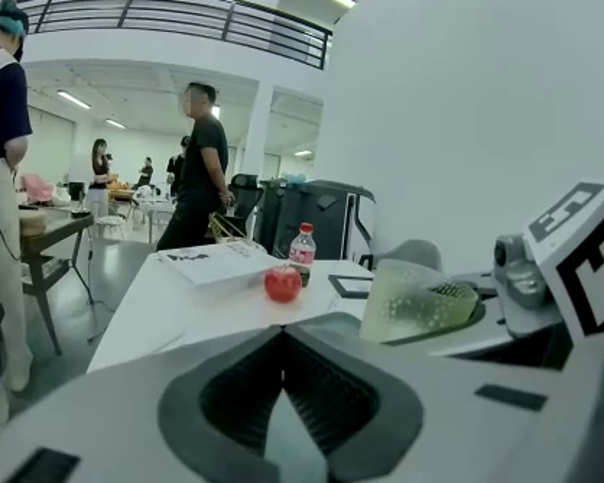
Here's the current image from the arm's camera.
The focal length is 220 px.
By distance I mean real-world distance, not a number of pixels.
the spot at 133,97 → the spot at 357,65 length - 4.34 m.
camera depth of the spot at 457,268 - 1.18 m.
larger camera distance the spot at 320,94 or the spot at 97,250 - The spot at 320,94.
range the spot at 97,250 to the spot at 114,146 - 3.88 m.
